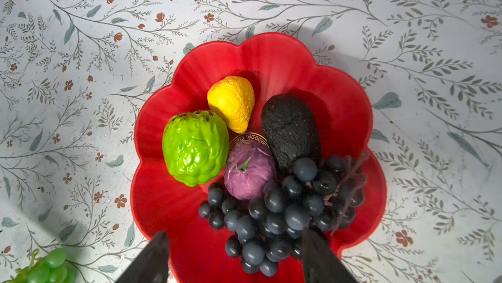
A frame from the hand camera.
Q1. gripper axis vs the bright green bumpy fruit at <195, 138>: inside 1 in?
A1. no

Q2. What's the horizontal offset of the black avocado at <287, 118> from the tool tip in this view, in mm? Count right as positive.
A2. 51

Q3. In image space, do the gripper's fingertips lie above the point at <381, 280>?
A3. yes

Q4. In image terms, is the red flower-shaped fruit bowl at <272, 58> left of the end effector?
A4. no

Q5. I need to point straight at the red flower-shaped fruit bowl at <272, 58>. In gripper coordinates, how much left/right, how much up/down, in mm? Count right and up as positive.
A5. [43, 34]

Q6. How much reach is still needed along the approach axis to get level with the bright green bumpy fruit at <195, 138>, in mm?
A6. 115

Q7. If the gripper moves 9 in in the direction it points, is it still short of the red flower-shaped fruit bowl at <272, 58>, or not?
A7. no

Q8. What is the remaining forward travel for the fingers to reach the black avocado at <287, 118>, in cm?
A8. 12.8

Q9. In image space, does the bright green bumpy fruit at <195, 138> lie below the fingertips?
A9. no

